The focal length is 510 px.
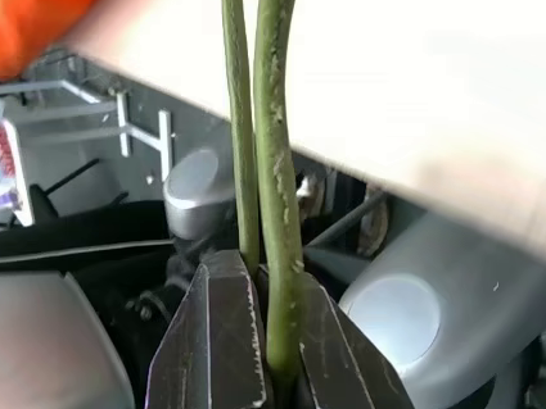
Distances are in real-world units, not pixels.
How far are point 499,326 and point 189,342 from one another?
0.247 metres

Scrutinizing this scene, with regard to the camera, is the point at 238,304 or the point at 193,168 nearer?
the point at 238,304

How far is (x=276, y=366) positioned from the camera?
64 mm

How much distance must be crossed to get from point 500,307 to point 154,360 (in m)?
0.248

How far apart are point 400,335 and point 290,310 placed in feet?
0.775

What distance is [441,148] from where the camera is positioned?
15.6 cm

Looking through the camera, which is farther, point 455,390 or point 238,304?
point 455,390

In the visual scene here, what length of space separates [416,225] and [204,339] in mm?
269

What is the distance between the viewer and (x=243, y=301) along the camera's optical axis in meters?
0.069

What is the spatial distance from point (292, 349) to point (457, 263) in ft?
0.792

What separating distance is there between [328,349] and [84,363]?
0.841 feet

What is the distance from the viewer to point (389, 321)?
0.951 ft

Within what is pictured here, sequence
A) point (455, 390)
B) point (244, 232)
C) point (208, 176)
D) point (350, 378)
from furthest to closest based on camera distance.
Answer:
point (208, 176) > point (455, 390) > point (244, 232) > point (350, 378)

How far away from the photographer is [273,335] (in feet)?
0.210

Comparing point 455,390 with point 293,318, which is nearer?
point 293,318

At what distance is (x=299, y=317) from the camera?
0.065 m

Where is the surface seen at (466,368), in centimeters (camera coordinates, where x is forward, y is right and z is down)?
(27.1, 10.1, 8.6)

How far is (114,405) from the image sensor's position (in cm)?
27.2

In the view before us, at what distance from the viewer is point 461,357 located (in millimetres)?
270

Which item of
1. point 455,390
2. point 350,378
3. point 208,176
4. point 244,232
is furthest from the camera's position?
point 208,176

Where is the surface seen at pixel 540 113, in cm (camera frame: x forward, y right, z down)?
(13.7, 6.7, -2.3)

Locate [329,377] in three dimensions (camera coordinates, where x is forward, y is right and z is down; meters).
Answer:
(0.061, 0.007, 0.021)

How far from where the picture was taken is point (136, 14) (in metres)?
0.287
